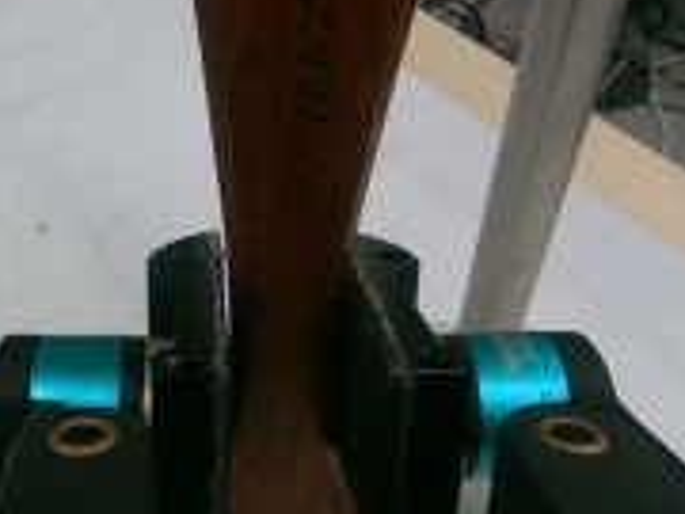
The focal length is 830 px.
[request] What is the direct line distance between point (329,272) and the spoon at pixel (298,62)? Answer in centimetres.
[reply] Looks like 2.5 centimetres.
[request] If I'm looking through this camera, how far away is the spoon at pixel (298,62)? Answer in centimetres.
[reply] It's about 7.2 centimetres away.
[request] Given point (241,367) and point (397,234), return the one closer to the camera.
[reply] Pretty sure it's point (241,367).
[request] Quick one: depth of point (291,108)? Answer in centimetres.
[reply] Close to 7.5 centimetres.
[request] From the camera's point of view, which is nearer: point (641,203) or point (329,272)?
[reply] Point (329,272) is nearer the lens.
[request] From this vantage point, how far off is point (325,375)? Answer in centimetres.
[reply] Its depth is about 9.7 centimetres.
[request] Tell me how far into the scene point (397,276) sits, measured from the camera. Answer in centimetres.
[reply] I'd estimate 9.3 centimetres.
